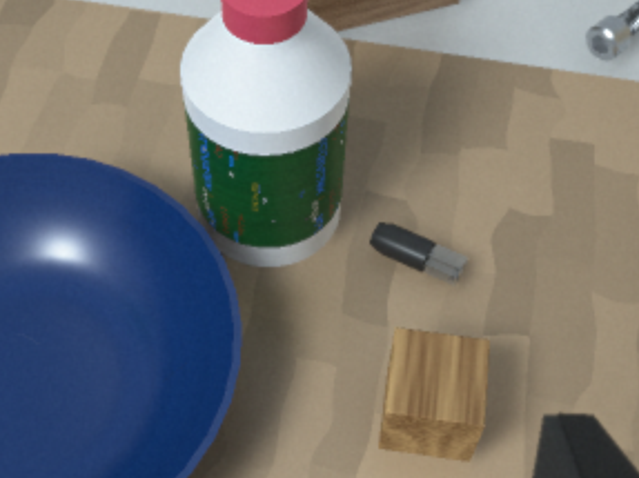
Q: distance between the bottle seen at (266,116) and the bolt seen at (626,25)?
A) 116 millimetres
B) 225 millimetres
B
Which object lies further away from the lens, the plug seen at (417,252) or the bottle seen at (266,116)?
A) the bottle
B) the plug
B
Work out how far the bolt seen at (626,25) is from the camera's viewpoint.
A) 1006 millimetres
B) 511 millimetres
B
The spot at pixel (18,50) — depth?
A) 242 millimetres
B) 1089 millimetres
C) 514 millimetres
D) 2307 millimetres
C
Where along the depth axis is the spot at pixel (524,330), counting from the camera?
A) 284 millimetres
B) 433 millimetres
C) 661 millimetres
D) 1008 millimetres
B
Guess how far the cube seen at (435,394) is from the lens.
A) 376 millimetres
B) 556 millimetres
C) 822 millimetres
A
